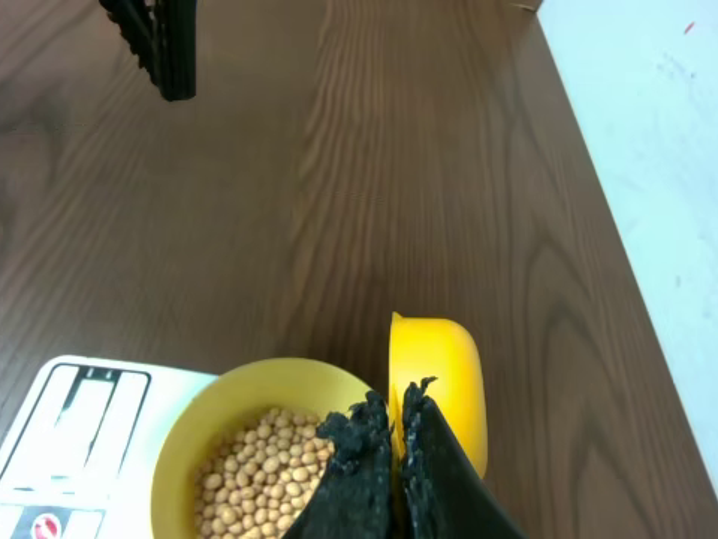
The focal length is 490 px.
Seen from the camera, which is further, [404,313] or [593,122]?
[593,122]

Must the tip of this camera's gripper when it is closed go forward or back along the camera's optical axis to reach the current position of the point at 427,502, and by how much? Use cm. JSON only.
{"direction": "back", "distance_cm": 3.3}

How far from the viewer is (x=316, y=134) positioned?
0.482 m

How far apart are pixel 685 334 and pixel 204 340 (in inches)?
15.96

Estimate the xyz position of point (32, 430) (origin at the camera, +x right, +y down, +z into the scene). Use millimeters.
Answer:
(-173, 85, 264)

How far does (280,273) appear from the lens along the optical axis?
0.380 m

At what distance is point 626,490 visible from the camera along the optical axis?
348 millimetres

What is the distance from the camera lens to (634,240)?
1.639ft

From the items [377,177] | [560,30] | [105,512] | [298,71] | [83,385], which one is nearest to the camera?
[105,512]

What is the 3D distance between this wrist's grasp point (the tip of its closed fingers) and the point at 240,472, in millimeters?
178

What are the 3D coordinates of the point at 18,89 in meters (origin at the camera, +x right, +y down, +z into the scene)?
(-0.286, -0.152, 0.418)

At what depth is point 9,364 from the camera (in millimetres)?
295

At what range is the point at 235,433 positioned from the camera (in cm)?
26.1

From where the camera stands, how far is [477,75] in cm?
63.5

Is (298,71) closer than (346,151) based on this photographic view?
No

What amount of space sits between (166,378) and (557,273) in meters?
0.354

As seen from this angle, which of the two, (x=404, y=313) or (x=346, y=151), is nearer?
(x=404, y=313)

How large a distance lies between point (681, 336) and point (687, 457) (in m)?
0.105

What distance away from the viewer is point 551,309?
43.1 cm

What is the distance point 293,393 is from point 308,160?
0.255 metres

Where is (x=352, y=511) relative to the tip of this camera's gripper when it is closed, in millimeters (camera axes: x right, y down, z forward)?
(-5, -3, -33)

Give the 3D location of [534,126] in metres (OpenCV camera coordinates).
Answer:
(0.222, -0.180, 0.600)

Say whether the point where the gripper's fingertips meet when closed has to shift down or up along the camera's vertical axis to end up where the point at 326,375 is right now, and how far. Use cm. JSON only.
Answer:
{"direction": "down", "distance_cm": 2.1}

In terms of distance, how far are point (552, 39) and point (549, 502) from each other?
27.15 inches

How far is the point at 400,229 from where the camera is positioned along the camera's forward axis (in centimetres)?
43.8

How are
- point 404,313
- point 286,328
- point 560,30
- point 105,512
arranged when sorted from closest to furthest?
point 105,512 → point 286,328 → point 404,313 → point 560,30

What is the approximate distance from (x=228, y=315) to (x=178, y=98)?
0.182 meters
